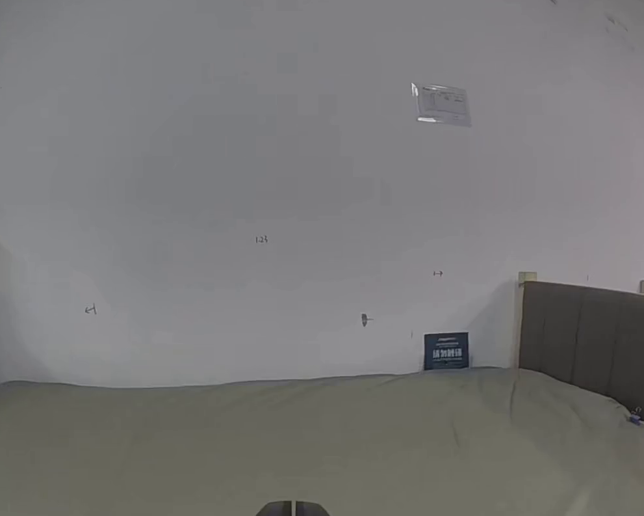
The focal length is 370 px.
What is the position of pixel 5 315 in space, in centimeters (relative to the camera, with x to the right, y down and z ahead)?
(-125.8, 15.3, 110.5)

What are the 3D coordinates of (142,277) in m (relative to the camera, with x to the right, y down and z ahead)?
(-0.612, 0.046, 1.173)

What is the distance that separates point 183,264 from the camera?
118.9cm

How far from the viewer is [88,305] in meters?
1.15

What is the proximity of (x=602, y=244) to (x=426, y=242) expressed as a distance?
880 millimetres

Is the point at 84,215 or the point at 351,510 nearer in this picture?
the point at 351,510

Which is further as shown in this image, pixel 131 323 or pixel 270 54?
pixel 270 54

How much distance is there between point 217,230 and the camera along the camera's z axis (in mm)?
1206

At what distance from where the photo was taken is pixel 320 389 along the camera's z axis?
1.02m

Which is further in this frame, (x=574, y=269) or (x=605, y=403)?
(x=574, y=269)

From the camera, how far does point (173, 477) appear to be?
1.712ft

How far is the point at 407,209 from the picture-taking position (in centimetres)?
127.3

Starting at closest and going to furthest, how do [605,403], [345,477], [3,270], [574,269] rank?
[345,477] < [605,403] < [3,270] < [574,269]

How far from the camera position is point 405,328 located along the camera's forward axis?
125.3 centimetres

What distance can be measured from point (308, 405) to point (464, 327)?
691 mm

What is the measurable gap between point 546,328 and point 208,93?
1.38 meters

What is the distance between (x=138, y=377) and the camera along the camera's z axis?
1150 mm

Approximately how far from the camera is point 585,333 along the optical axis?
86.1 cm

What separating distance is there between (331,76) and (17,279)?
1.40 meters

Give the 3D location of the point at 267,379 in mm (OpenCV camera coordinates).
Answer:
(-185, 407, 1195)

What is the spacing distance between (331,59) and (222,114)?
0.44m

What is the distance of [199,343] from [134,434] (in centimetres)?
50.3

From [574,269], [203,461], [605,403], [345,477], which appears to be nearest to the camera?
[345,477]
